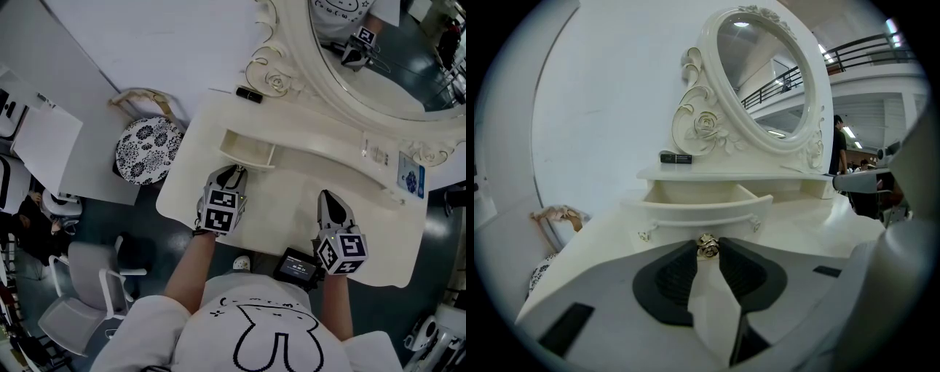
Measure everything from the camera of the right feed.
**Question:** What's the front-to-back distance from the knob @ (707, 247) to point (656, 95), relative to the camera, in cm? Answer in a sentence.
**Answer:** Point (656, 95) sits deeper in the scene than the knob @ (707, 247), by 12.2 centimetres.

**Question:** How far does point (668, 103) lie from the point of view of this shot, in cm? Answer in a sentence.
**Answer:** In this image, the depth of point (668, 103) is roughly 23.3 centimetres.

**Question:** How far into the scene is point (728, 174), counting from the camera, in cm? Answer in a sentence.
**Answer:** Looking through the camera, point (728, 174) is about 16.8 centimetres away.

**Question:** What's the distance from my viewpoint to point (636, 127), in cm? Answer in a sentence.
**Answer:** The z-distance from the camera to point (636, 127) is 24.1 centimetres.

